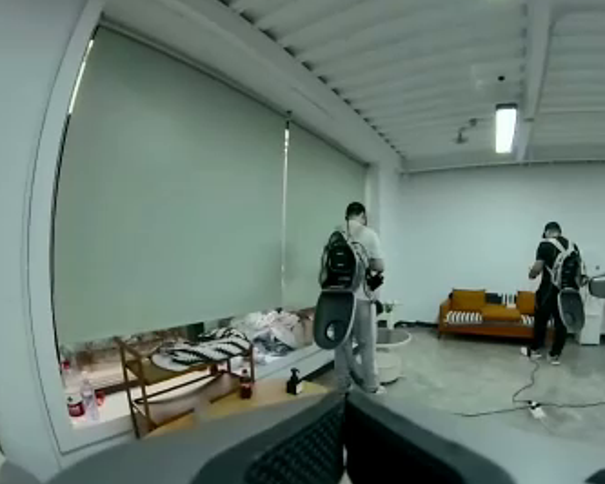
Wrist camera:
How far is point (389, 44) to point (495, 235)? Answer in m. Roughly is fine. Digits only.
3.22
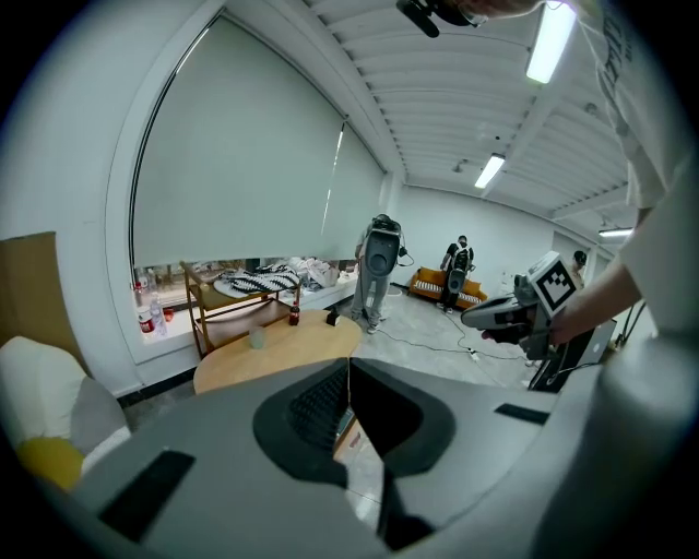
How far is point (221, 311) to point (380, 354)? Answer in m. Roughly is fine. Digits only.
1.43
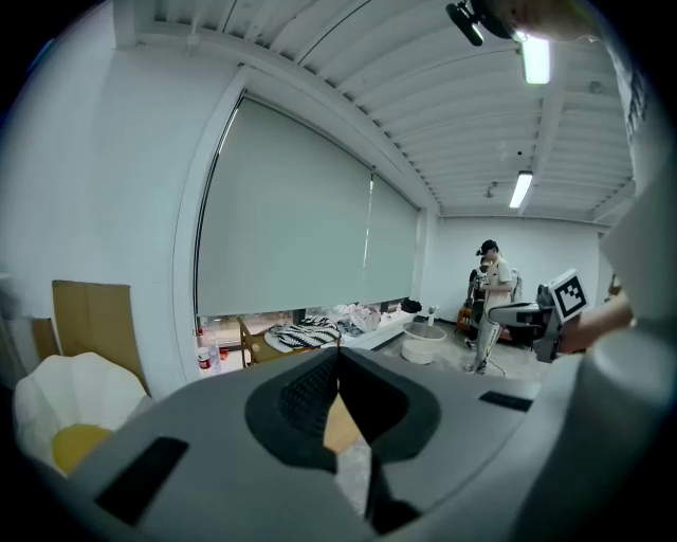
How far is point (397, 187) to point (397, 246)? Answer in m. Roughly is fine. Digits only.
1.00
